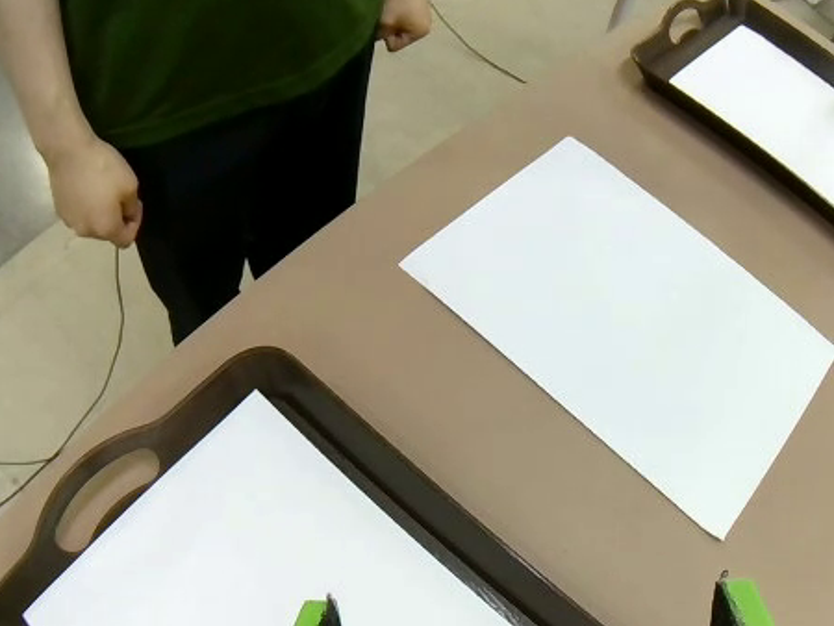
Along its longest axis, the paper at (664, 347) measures thirty centimetres.
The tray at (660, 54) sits sixty-two centimetres from the camera.
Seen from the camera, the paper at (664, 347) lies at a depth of forty-eight centimetres.
